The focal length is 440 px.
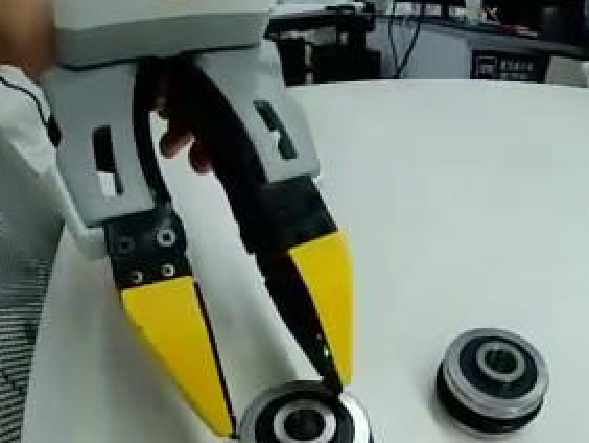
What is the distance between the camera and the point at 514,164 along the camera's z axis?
0.366m

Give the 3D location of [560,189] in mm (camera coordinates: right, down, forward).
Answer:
(223, -35, 325)

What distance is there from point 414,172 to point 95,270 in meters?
0.247

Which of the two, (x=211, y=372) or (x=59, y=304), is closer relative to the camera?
(x=211, y=372)

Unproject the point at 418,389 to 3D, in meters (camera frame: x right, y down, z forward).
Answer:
(0.050, 0.064, 0.160)

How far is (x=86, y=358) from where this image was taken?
179 mm

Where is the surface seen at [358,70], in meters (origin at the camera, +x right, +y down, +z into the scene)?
(0.362, -0.865, 2.398)

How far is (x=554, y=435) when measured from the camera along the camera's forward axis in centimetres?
13.3

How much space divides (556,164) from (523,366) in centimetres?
30.7

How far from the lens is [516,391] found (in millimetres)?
135

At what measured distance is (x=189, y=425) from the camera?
14.8cm

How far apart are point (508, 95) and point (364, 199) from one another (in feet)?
1.520

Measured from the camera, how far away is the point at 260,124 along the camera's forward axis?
151mm

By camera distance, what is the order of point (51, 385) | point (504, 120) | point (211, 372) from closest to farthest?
point (211, 372), point (51, 385), point (504, 120)

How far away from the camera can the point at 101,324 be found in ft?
0.656

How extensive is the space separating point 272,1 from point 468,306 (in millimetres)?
161

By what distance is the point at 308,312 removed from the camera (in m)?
0.137

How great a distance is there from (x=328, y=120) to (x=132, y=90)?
355 millimetres

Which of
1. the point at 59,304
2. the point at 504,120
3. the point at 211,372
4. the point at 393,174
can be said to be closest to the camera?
the point at 211,372

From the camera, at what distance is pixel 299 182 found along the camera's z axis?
5.79 inches

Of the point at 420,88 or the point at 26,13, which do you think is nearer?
the point at 26,13

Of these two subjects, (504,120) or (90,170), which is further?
(504,120)
